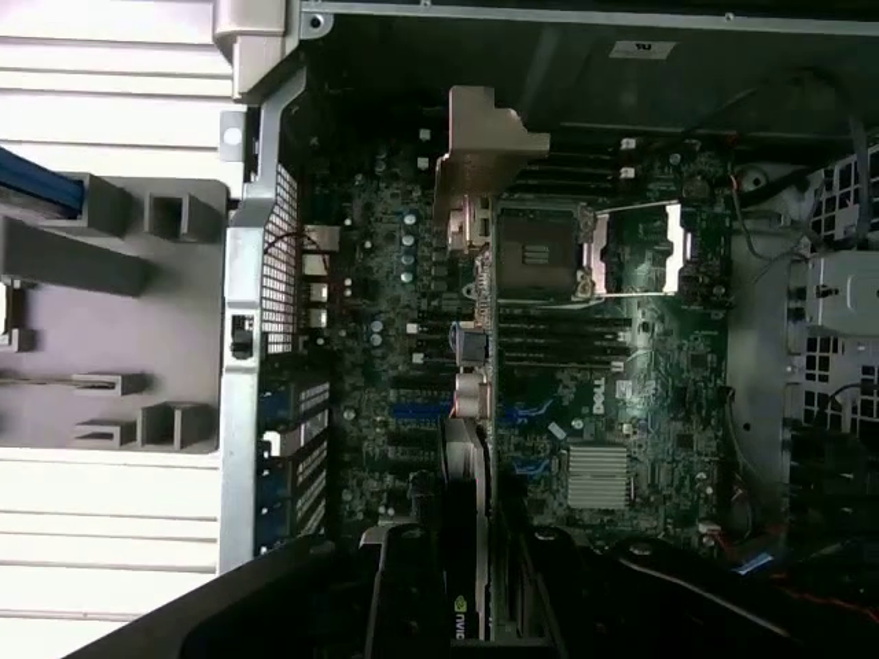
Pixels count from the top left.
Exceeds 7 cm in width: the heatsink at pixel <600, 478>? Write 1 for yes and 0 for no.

0

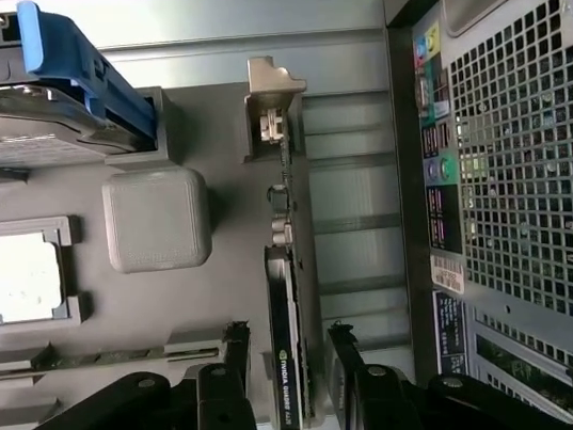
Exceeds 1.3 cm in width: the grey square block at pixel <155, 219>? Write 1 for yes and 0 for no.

1

